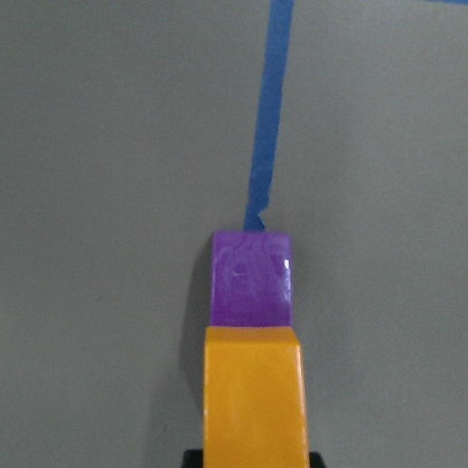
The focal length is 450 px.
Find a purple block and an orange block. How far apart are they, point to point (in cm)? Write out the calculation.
Purple block: pixel (252, 262), depth ≈ 18.3 cm
Orange block: pixel (254, 394), depth ≈ 14.4 cm
Offset in the image plane ≈ 4.0 cm
Depth offset = 18.3 − 14.4 = 3.9 cm
Total distance = √(offset in the image plane² + depth offset²) = √(4.0² + 3.9²) = 5.6 cm
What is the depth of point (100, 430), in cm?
20.7
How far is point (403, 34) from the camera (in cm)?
19.3
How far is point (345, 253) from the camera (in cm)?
20.0
